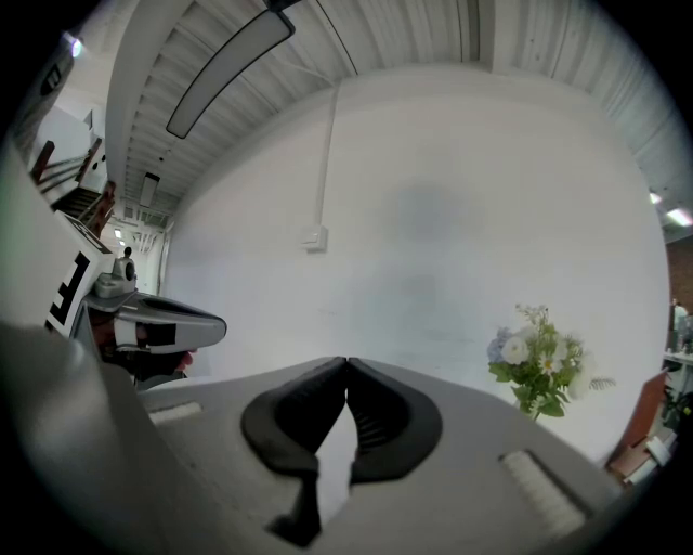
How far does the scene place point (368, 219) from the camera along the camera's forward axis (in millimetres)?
541

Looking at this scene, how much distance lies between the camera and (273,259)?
0.701 metres

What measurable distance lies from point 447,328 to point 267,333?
0.696m

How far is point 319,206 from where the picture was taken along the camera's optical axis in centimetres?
63.1

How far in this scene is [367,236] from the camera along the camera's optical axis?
53.6 cm

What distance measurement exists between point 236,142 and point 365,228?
1.814 m

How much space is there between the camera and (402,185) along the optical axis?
1.660ft

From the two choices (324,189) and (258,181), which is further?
(258,181)

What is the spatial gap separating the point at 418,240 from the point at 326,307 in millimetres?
377

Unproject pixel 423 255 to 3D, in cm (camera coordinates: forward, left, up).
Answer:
(46.0, -22.7, 6.5)

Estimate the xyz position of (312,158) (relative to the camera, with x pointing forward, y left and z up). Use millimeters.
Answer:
(690, 173, 579)

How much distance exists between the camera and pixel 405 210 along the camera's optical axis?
19.46 inches

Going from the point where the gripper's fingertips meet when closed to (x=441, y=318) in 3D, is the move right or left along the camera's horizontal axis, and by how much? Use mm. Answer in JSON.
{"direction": "right", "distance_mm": 272}

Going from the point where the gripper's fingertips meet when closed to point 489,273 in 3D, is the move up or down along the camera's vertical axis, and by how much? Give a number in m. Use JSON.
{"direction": "up", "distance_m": 0.063}

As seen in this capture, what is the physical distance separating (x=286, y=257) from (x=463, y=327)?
2.255ft

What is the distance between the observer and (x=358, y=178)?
1.888ft

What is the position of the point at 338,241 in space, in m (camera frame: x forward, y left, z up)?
(0.578, 0.034, 0.129)

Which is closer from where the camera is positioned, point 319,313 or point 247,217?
point 319,313

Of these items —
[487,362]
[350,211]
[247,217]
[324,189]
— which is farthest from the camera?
[247,217]

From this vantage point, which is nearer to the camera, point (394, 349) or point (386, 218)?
point (394, 349)

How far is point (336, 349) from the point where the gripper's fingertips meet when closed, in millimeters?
471

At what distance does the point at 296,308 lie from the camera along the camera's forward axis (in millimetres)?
618

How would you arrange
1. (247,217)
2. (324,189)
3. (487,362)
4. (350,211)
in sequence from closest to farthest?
(487,362), (350,211), (324,189), (247,217)

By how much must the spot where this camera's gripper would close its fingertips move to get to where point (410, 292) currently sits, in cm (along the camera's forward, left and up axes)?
(35.7, -19.3, 0.9)

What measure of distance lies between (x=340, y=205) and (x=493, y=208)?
523 mm

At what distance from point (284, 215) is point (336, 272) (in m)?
0.402

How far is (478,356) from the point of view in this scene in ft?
1.192
